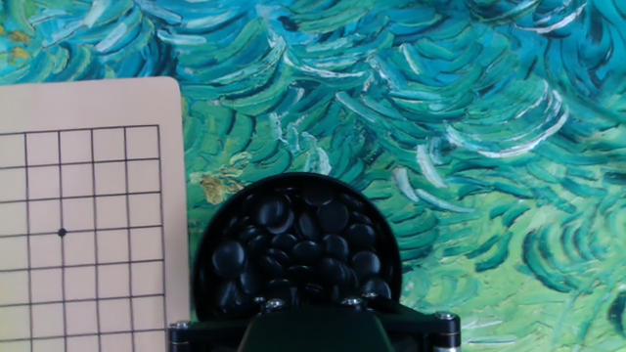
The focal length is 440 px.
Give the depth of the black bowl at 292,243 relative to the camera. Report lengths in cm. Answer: Around 28.4 centimeters.
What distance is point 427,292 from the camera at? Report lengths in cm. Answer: I'd say 32.3 centimeters.
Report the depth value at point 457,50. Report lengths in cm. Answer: Estimated at 33.3 centimeters.
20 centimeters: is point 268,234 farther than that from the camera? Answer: yes
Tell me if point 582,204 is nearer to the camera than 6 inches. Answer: no
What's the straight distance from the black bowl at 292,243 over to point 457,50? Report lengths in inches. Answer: About 7.5 inches apart.
